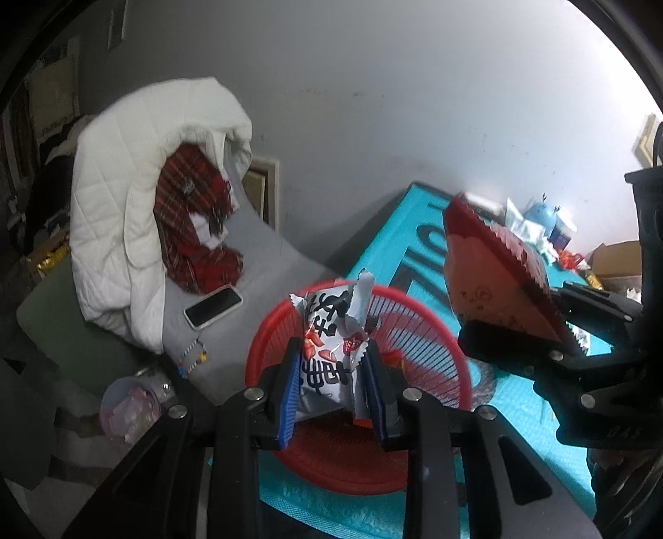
<question>Which is closer to where the photo was taken from, the point at (x=257, y=395) or the point at (x=512, y=390)?</question>
<answer>The point at (x=257, y=395)</answer>
<question>How far is the point at (x=128, y=188) located from the point at (x=512, y=390) in centimeters?</question>
<answer>73.4 cm</answer>
<question>Tell me how far into the scene the point at (x=512, y=345) sits, measured from the camera. Use centimeters.</question>
<answer>8.4 cm</answer>
<question>What's the z-distance of the point at (x=460, y=428) from the camera in centimeters?</question>
<answer>6.2 cm</answer>
<question>How far into the scene is the point at (x=128, y=188), counting from the camera in centimeters?</question>
<answer>38.0 cm</answer>
<question>Depth of the point at (x=468, y=105) from the viewer in centimeters?</question>
<answer>43.7 cm</answer>
<question>What depth would a depth sensor at the camera report for the point at (x=260, y=169) in centimeters?</question>
<answer>81.3 cm</answer>
